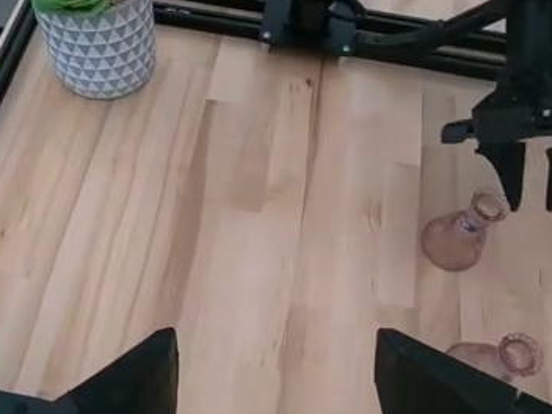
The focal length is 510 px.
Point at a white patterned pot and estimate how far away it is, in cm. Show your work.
Location: (99, 44)
Edges: (54, 62), (152, 33)
Span in pixels = sqrt((152 - 54)^2 + (62 - 33)^2) = 102 px
Physical span ≈ 11.9 cm
Distance from the camera = focal length * physical span / span in pixels = 510 * 11.9 / 102 = 59.5 cm
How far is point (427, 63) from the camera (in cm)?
69.0
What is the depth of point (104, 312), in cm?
52.5
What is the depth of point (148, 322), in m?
0.524
